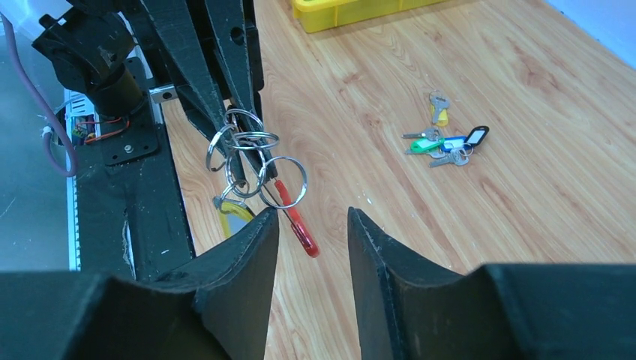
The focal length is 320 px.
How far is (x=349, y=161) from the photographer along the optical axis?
424 mm

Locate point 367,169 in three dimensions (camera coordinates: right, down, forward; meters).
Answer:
(0.068, -0.012, 0.418)

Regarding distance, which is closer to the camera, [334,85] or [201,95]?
[201,95]

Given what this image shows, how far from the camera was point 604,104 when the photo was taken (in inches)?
18.57

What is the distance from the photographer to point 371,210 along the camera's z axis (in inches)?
15.33

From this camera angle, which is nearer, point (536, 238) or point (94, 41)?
point (94, 41)

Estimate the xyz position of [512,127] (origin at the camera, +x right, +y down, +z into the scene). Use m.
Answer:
(0.280, -0.072, 0.451)

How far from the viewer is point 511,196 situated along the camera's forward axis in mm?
398

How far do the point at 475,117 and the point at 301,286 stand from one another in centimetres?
33.8

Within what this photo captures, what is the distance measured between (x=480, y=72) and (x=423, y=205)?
0.868 ft

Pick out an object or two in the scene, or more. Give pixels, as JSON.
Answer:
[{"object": "yellow tag", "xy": [234, 214]}]

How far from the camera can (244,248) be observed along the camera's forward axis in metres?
0.10

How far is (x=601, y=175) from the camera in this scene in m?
0.41

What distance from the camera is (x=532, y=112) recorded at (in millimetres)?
465

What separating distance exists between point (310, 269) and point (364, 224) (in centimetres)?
25.2

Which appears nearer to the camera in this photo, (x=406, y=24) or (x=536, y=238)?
(x=536, y=238)

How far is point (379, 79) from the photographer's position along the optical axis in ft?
1.64

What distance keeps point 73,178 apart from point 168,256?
0.17 m
